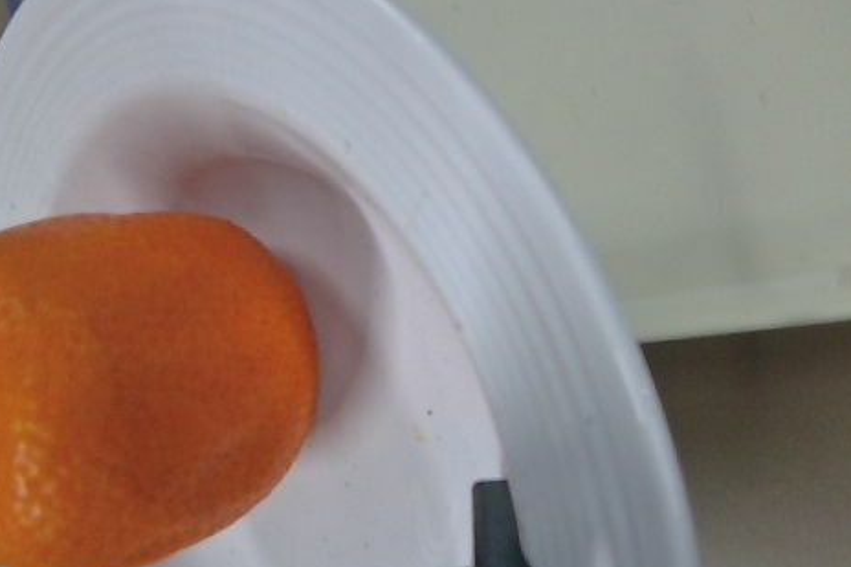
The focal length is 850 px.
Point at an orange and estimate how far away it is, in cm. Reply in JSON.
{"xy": [114, 366], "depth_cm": 13.7}
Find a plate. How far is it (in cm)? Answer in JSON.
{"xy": [202, 63], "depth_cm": 14.4}
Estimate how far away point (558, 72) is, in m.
0.238
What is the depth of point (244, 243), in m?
0.170
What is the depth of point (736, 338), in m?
0.224
